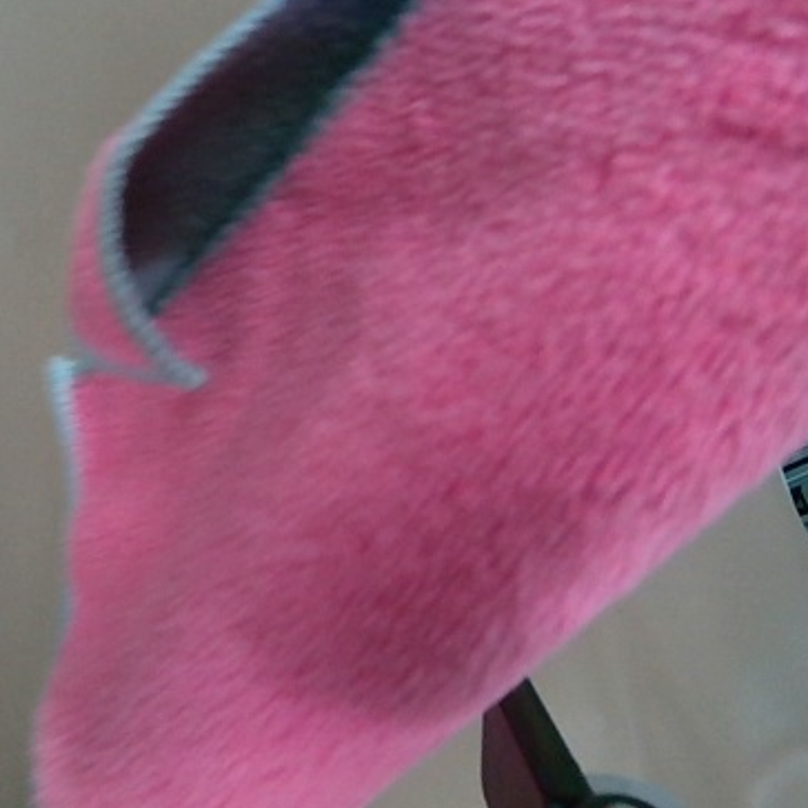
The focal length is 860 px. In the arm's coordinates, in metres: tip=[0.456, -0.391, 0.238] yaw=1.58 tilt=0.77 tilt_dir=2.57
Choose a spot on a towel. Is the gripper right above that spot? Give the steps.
Towel: pixel (505, 400)
Spot straight below the gripper: (237, 692)
Gap right in the picture ≈ 0.007 m
Gap up in the picture ≈ 0.027 m
Picture right, in the arm's axes = (cos(yaw), sin(yaw)) = (cos(1.58), sin(1.58)) = (-0.009, 1.000)
Picture up, in the arm's axes = (-sin(yaw), cos(yaw)) = (-1.000, -0.009)
Move = gap right × picture right + gap up × picture up = 0.007 × (-0.009, 1.000) + 0.027 × (-1.000, -0.009) = (-0.027, 0.007) m
New position = tip + move = (0.456, -0.391) + (-0.027, 0.007) = (0.429, -0.384) m
Length of the move = √((-0.027)² + 0.007²) = 0.028 m
Lined up (within 0.02 m)? 0.028 ≥ 0.02, so no
